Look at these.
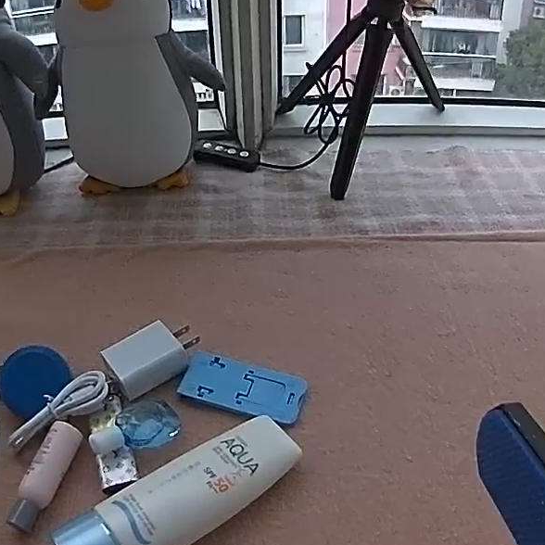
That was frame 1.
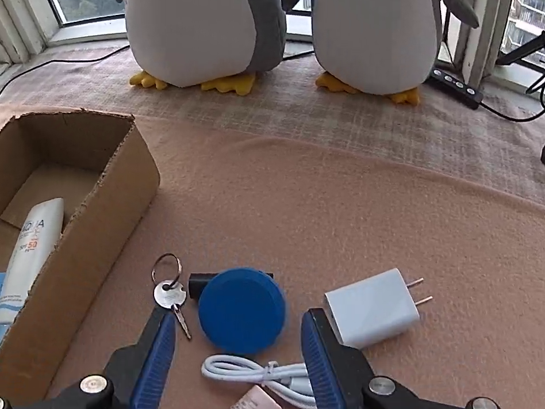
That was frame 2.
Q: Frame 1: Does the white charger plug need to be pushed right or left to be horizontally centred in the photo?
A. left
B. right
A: B. right
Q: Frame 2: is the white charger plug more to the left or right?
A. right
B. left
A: A. right
